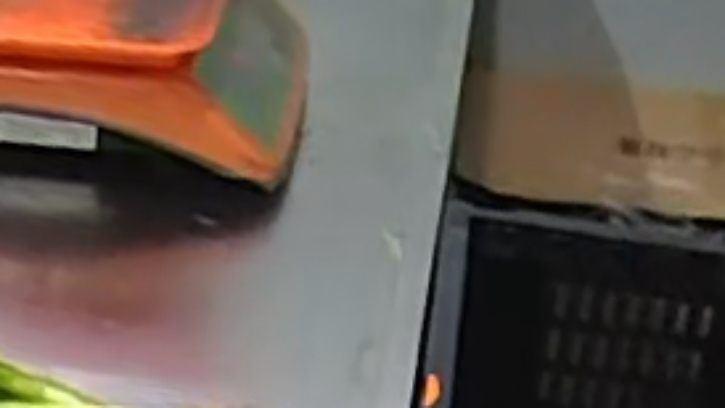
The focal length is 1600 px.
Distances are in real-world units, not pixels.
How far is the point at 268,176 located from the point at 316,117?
12.8 centimetres

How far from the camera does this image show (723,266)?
100.0 cm

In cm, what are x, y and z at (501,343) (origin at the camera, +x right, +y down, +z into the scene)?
(8.8, 8.9, 103.8)

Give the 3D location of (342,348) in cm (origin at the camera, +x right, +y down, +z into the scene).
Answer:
(-1.4, 9.6, 107.4)

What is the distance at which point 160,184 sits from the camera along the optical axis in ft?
3.338

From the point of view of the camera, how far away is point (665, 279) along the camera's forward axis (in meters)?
1.004

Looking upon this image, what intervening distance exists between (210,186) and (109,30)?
125mm

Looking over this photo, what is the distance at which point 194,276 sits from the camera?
3.486ft

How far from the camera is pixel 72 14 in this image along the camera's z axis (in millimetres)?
976

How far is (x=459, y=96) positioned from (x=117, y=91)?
0.714 meters

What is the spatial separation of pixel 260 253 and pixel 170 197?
7.1cm

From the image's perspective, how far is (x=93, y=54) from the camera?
96.9 centimetres

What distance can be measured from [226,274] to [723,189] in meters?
0.913

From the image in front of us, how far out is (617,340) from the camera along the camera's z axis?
1.037 m

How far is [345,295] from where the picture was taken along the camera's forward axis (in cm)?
105.2

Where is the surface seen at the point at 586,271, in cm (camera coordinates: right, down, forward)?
(13.8, 4.2, 101.0)

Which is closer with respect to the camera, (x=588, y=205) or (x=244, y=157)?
(x=244, y=157)

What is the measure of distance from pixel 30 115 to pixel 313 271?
20.9 cm

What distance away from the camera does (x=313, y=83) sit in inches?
43.85
